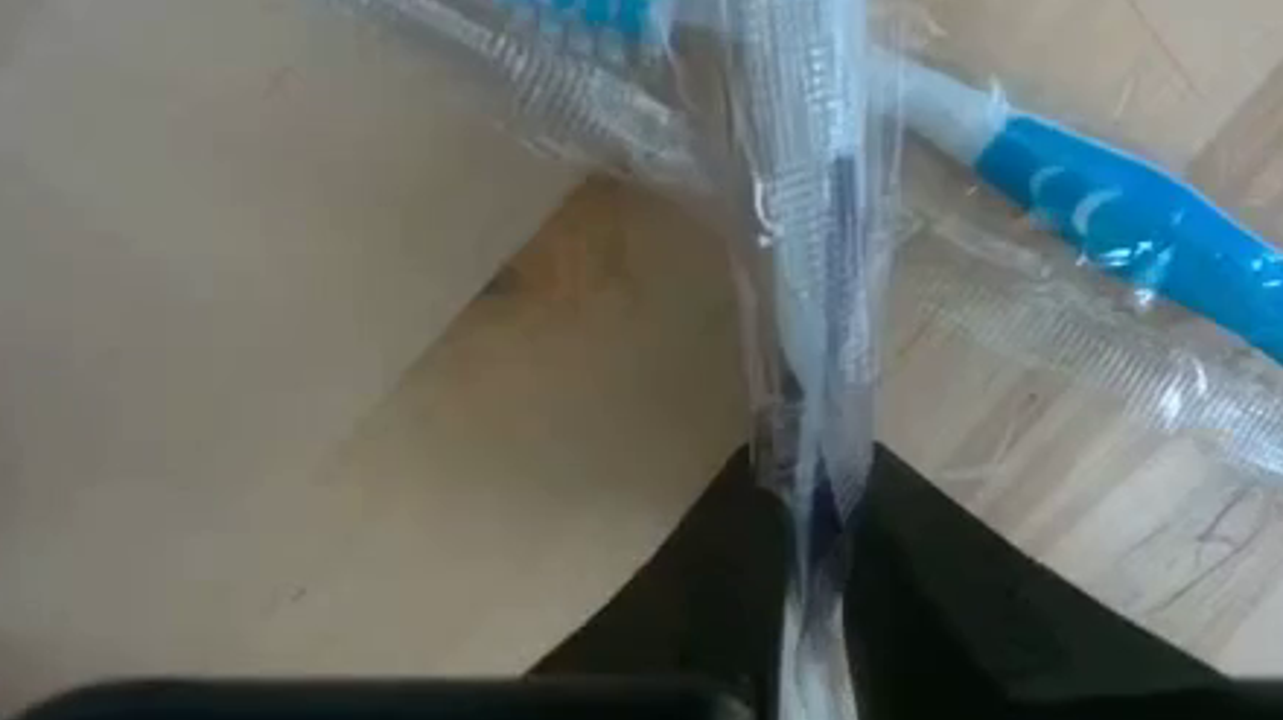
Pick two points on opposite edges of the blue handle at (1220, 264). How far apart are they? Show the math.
Real size ≈ 1.0 cm
Opposite edges: (1194, 310), (1242, 226)
Size in pixels = √((1242 − 1194)² + (310 − 226)²) = 97 px
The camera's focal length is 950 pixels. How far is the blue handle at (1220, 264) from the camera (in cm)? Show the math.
Depth = focal length × real size ÷ size in pixels = 950 × 1.0 ÷ 97 = 9.8 cm
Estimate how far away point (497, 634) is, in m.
0.107
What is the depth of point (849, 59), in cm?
9.1
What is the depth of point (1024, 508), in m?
0.112
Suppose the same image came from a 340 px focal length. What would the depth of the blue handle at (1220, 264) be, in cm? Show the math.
Depth = focal length × real size ÷ size in pixels = 340 × 1.0 ÷ 97 = 3.5 cm
